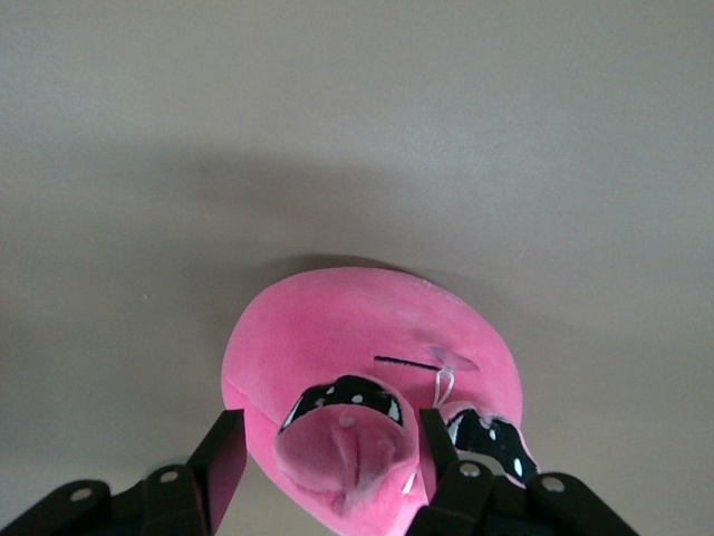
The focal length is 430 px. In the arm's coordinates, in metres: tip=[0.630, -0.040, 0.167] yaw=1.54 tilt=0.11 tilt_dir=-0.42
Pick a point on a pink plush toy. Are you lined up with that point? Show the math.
Pink plush toy: at (338, 354)
Where the gripper would land: (331, 427)
Error right in the image ≈ -0.001 m
Error up in the image ≈ 0.010 m
Image right, in the arm's axes = (cos(yaw), sin(yaw)) = (cos(1.54), sin(1.54)) = (0.031, 1.000)
Image up, in the arm's axes = (-sin(yaw), cos(yaw)) = (-1.000, 0.031)
Move = error right × image right + error up × image up = -0.001 × (0.031, 1.000) + 0.010 × (-1.000, 0.031) = (-0.010, -0.001) m
Target = tip + move = (0.630, -0.040) + (-0.010, -0.001) = (0.620, -0.041) m
Length of the move = √((-0.010)² + (-0.001)²) = 0.010 m
Lined up (within 0.02 m)? 0.010 < 0.02, so yes
